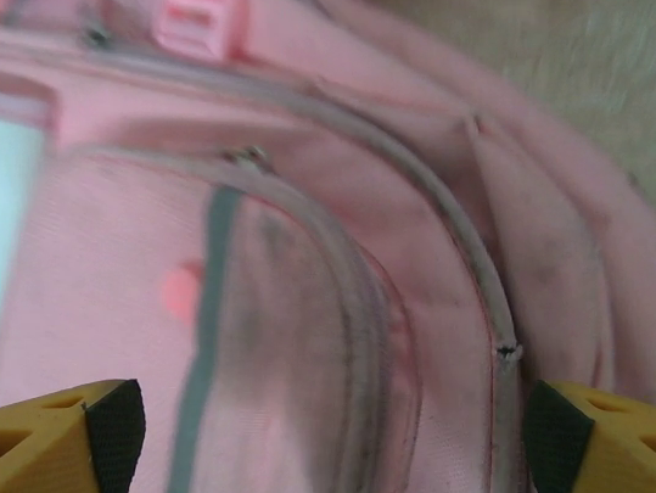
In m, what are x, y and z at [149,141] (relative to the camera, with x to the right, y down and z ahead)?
(-0.060, -0.035, 0.158)

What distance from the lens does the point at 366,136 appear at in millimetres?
144

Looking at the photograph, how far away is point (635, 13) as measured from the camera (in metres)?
0.158

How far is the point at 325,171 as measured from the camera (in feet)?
0.486

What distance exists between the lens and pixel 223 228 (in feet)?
0.455

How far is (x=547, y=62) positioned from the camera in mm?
167

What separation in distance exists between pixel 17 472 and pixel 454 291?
0.360 ft

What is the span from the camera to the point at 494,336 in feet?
0.442

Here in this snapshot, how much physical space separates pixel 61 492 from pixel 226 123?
0.362 feet

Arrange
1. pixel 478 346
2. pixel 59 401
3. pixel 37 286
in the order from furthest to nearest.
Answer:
pixel 37 286 → pixel 478 346 → pixel 59 401

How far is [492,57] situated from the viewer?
0.566 feet

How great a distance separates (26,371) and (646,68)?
0.229m

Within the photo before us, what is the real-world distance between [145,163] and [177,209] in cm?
1.8

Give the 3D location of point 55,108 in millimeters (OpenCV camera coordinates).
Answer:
(-96, -48, 165)

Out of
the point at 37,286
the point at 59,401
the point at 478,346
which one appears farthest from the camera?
the point at 37,286

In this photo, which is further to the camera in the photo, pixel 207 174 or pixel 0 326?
pixel 0 326

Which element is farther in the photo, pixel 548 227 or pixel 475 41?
pixel 475 41

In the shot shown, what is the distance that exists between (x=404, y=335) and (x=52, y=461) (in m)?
0.095

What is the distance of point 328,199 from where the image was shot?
0.149m

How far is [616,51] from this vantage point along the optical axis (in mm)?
159

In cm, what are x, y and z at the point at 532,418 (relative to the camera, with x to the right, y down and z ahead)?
(3.9, 3.3, 9.2)

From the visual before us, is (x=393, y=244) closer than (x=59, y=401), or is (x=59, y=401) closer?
(x=59, y=401)

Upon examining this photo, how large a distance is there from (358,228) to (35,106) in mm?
122
